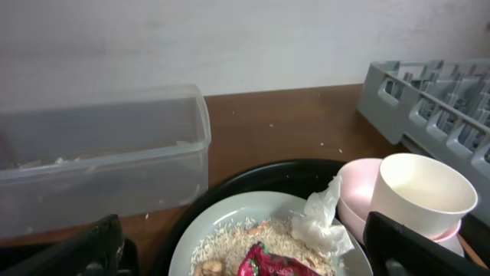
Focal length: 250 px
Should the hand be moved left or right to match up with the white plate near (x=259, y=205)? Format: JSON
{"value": "right"}
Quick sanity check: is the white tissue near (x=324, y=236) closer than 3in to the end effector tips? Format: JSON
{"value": false}
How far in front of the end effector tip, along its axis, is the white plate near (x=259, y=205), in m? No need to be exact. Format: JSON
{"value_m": 0.17}
